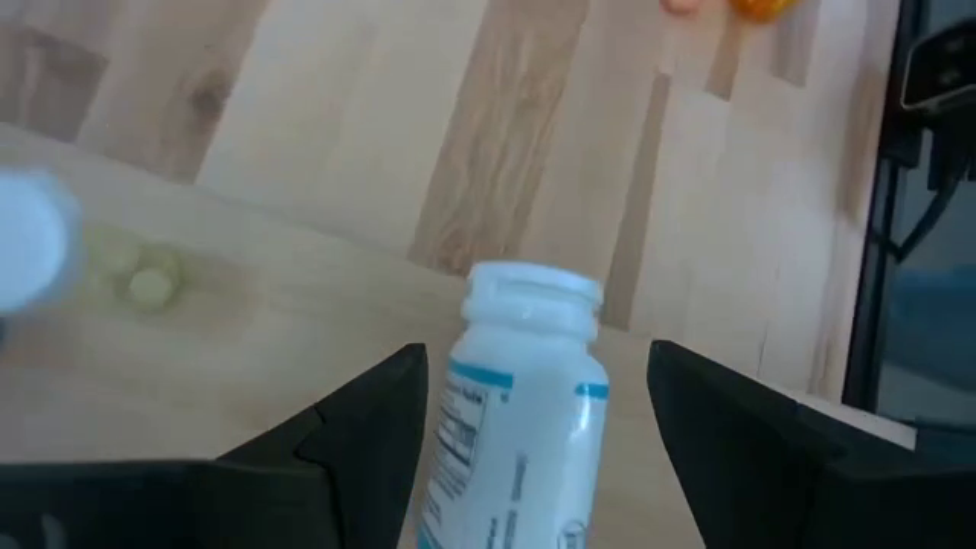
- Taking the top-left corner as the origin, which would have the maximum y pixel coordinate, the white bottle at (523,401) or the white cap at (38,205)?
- The white bottle
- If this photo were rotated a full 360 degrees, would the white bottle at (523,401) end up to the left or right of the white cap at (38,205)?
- Right
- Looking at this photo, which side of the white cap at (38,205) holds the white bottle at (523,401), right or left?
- Right
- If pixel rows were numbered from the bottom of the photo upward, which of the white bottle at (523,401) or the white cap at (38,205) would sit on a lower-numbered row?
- The white bottle
